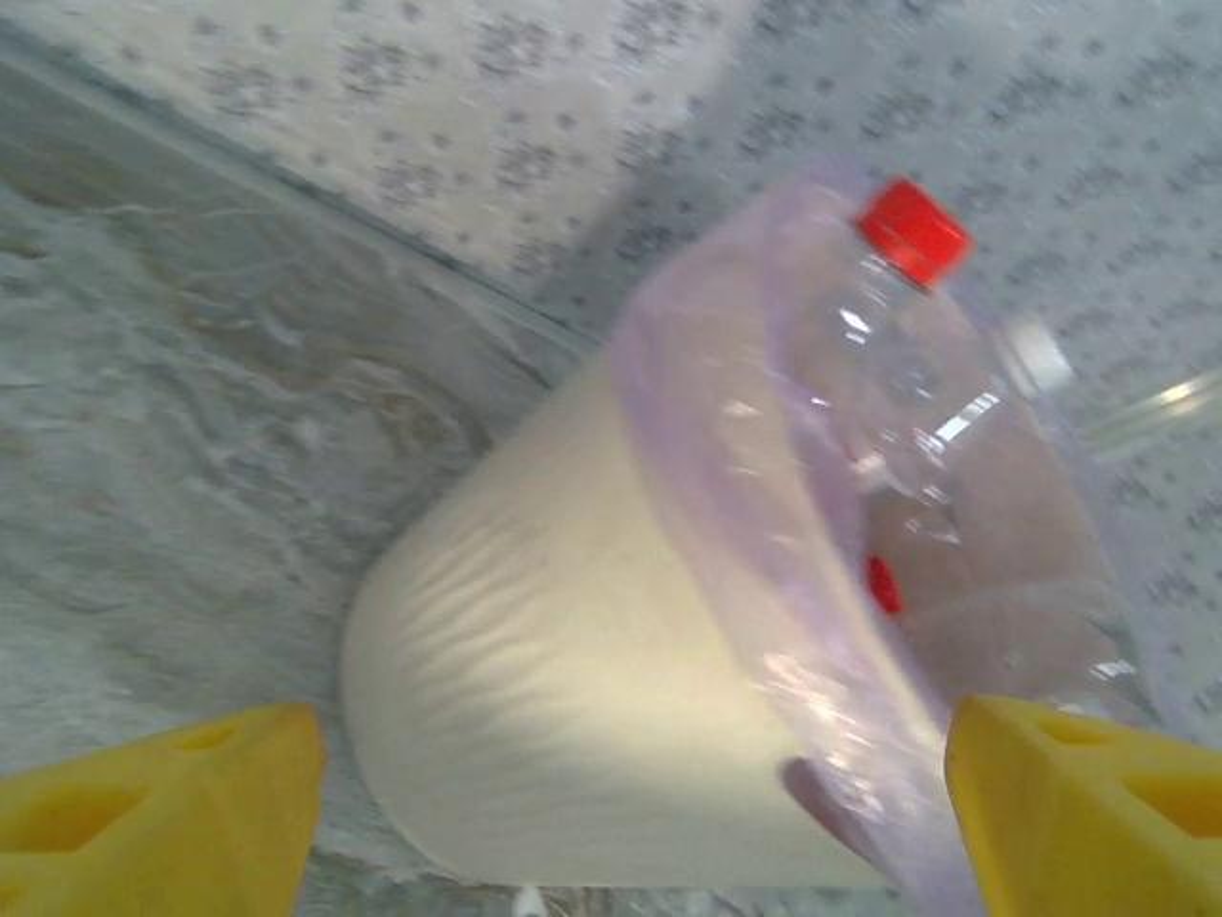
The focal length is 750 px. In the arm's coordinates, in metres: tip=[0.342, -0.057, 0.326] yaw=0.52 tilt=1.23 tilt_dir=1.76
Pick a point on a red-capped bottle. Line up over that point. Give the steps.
Red-capped bottle: at (913, 234)
Spot straight below the gripper: below the image
Offset right in the image ≈ 0.077 m
Offset up in the image ≈ 0.144 m
Image right, in the arm's axes = (cos(yaw), sin(yaw)) = (cos(0.52), sin(0.52)) = (0.868, 0.497)
Image up, in the arm's axes = (-sin(yaw), cos(yaw)) = (-0.497, 0.868)
Move = offset right × image right + offset up × image up = 0.077 × (0.868, 0.497) + 0.144 × (-0.497, 0.868) = (-0.005, 0.163) m
Goal = tip + move = (0.342, -0.057) + (-0.005, 0.163) = (0.337, 0.106) m
Distance to move = √((-0.005)² + 0.163²) = 0.163 m
Lined up before the move (within 0.02 m)? 0.163 ≥ 0.02, so no
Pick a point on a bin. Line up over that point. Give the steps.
Bin: at (554, 669)
Spot straight below the gripper: below the image
Offset right in the image ≈ 0.081 m
Offset up in the image ≈ 0.069 m
Image right, in the arm's axes = (cos(yaw), sin(yaw)) = (cos(0.52), sin(0.52)) = (0.868, 0.497)
Image up, in the arm's axes = (-sin(yaw), cos(yaw)) = (-0.497, 0.868)
Move = offset right × image right + offset up × image up = 0.081 × (0.868, 0.497) + 0.069 × (-0.497, 0.868) = (0.036, 0.100) m
Goal = tip + move = (0.342, -0.057) + (0.036, 0.100) = (0.378, 0.043) m
Distance to move = √(0.036² + 0.100²) = 0.106 m
Lined up before the move (within 0.02 m)? 0.106 ≥ 0.02, so no
